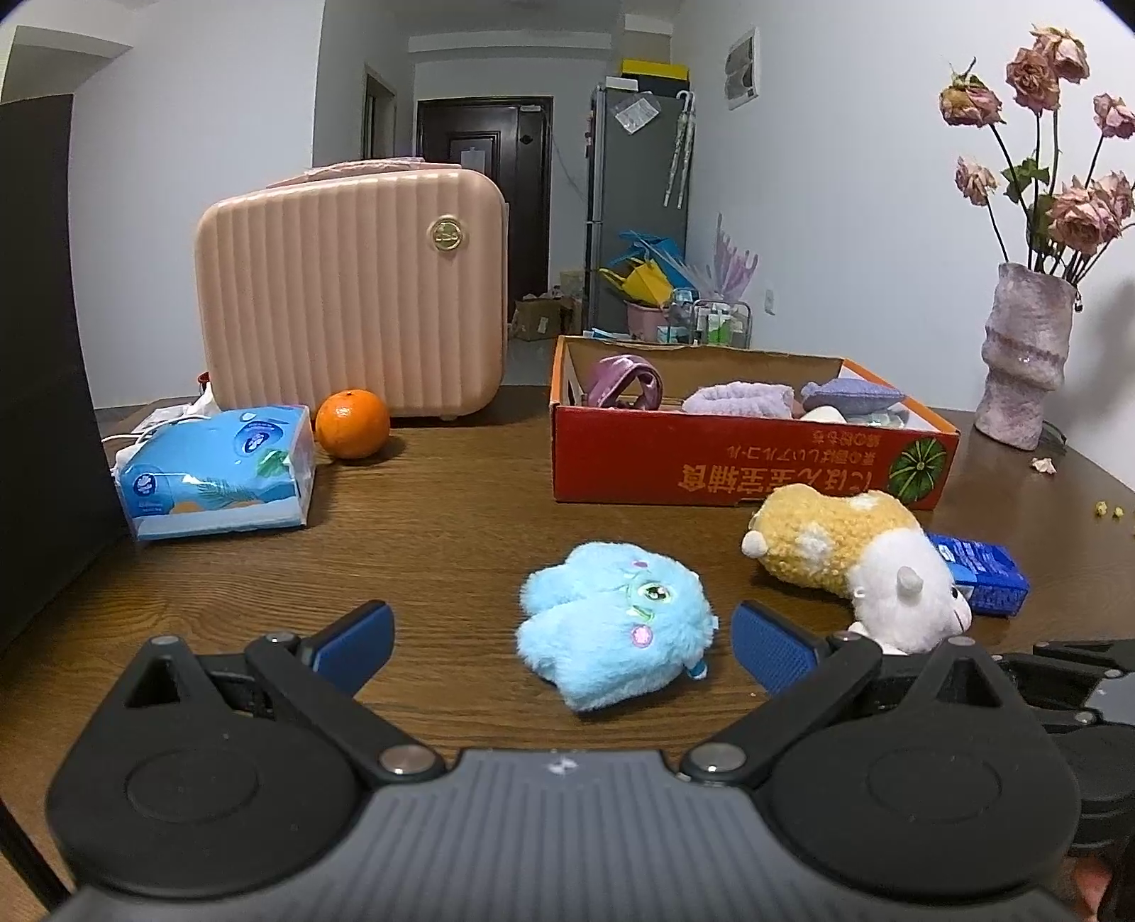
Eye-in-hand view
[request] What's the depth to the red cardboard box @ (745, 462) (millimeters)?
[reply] I'd estimate 351 millimeters.
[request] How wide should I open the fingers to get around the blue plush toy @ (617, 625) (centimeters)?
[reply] That'd be about 9 centimeters.
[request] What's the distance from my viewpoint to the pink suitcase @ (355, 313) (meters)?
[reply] 0.43 meters, roughly.
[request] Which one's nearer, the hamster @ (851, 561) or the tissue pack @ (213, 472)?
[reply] The hamster is the nearer one.
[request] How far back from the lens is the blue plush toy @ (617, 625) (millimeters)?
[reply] Maybe 210 millimeters.
